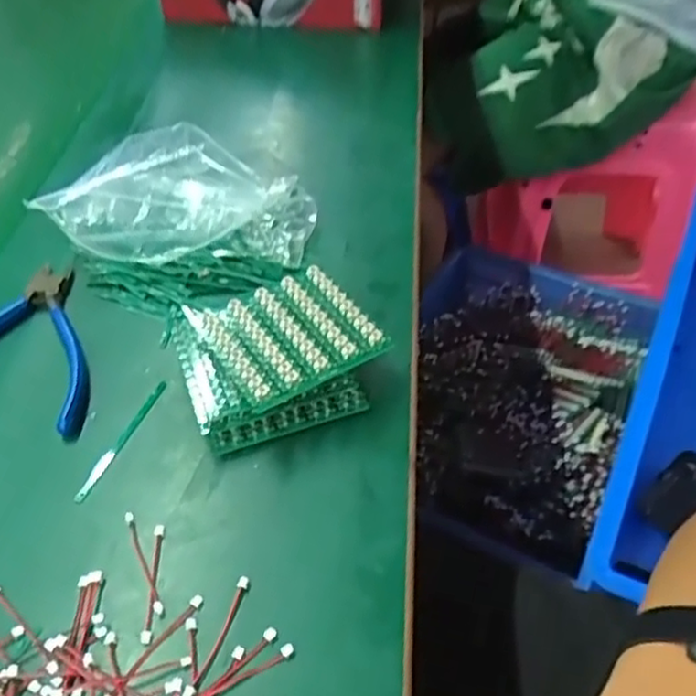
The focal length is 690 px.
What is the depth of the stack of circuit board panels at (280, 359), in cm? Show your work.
Endpoints: (187, 390), (382, 329)
Real span ≈ 11.9 cm
Span in pixels = √((382 - 187)² + (390 - 329)²) = 204 px
Distance from the camera = focal length · real span / span in pixels = 690 · 11.9 / 204 = 40.2 cm
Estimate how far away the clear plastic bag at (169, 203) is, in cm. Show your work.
Endpoints: (24, 203), (316, 210)
Real span ≈ 19.5 cm
Span in pixels = √((316 - 24)² + (210 - 203)²) = 292 px
Distance from the camera = focal length · real span / span in pixels = 690 · 19.5 / 292 = 46.1 cm
